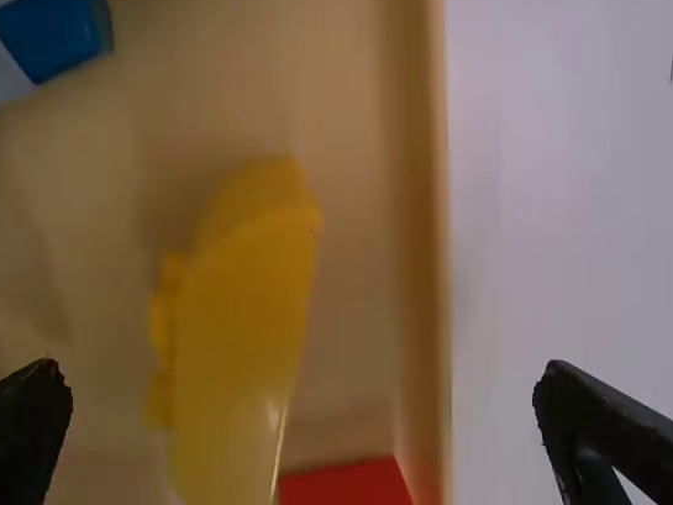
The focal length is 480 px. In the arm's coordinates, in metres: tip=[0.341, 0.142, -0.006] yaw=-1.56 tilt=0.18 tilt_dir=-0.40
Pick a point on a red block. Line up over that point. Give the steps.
Red block: at (348, 485)
Where the gripper would land: (298, 388)
Error right in the image ≈ 0.014 m
Error up in the image ≈ -0.041 m
Image right, in the arm's axes = (cos(yaw), sin(yaw)) = (cos(-1.56), sin(-1.56)) = (0.011, -1.000)
Image up, in the arm's axes = (-sin(yaw), cos(yaw)) = (1.000, 0.011)
Move = error right × image right + error up × image up = 0.014 × (0.011, -1.000) + (-0.041) × (1.000, 0.011) = (-0.041, -0.014) m
Target = tip + move = (0.341, 0.142) + (-0.041, -0.014) = (0.300, 0.128) m
Length of the move = √((-0.041)² + (-0.014)²) = 0.043 m
Already lined up (within 0.02 m)? 0.043 ≥ 0.02, so no
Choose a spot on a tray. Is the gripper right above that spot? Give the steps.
Tray: at (424, 158)
Where the gripper would land: (298, 388)
Error right in the image ≈ 0.027 m
Error up in the image ≈ 0.042 m
Image right, in the arm's axes = (cos(yaw), sin(yaw)) = (cos(-1.56), sin(-1.56)) = (0.011, -1.000)
Image up, in the arm's axes = (-sin(yaw), cos(yaw)) = (1.000, 0.011)
Move = error right × image right + error up × image up = 0.027 × (0.011, -1.000) + 0.042 × (1.000, 0.011) = (0.042, -0.027) m
Target = tip + move = (0.341, 0.142) + (0.042, -0.027) = (0.383, 0.115) m
Length of the move = √(0.042² + (-0.027)²) = 0.050 m
Lined up (within 0.02 m)? 0.050 ≥ 0.02, so no
